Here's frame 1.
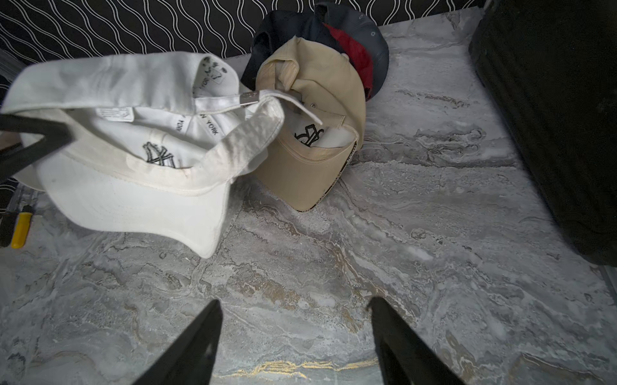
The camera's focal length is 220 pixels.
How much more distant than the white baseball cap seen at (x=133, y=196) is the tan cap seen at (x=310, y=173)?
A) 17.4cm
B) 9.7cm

B) 9.7cm

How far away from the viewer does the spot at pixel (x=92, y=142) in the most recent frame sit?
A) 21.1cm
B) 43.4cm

A) 21.1cm

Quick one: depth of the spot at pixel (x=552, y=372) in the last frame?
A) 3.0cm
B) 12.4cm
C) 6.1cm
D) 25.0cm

D) 25.0cm

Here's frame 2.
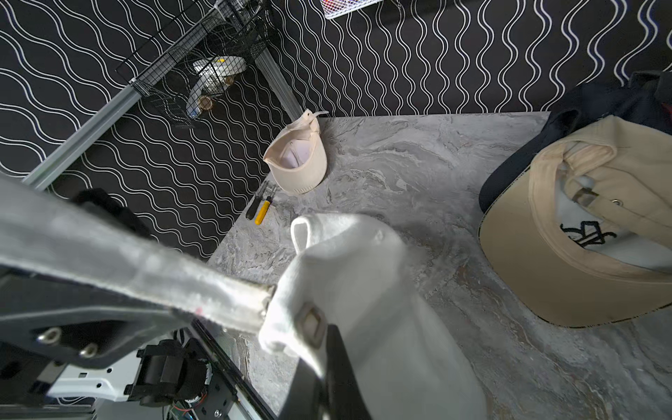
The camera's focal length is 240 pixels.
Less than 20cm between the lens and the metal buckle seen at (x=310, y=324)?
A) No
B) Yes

B) Yes

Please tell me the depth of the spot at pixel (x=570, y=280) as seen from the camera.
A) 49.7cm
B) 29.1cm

B) 29.1cm

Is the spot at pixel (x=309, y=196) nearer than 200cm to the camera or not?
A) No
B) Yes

B) Yes

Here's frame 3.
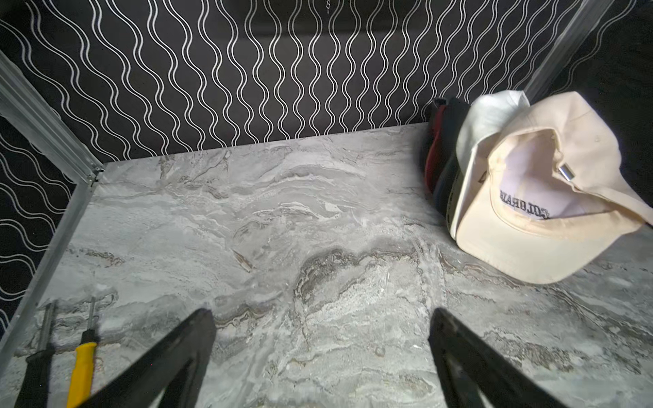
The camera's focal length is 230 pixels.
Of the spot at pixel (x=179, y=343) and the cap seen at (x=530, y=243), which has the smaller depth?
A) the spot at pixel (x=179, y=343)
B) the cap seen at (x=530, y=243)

A) the spot at pixel (x=179, y=343)

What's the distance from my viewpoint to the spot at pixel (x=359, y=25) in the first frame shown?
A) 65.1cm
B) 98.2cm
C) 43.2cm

C) 43.2cm

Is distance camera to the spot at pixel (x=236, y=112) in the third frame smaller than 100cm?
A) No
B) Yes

B) Yes

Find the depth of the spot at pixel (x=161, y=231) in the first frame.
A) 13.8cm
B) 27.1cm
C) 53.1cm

B) 27.1cm

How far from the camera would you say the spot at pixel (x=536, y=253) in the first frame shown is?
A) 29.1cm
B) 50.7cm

A) 29.1cm

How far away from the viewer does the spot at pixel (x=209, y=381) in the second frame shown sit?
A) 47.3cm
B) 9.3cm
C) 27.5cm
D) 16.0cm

A) 47.3cm

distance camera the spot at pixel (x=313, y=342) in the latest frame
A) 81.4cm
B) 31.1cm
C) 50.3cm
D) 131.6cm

B) 31.1cm

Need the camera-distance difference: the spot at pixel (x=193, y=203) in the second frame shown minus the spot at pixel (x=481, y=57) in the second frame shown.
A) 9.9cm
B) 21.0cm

B) 21.0cm

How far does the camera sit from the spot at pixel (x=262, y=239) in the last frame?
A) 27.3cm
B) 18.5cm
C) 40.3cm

C) 40.3cm

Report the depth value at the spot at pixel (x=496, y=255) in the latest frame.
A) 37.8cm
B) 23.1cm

A) 37.8cm

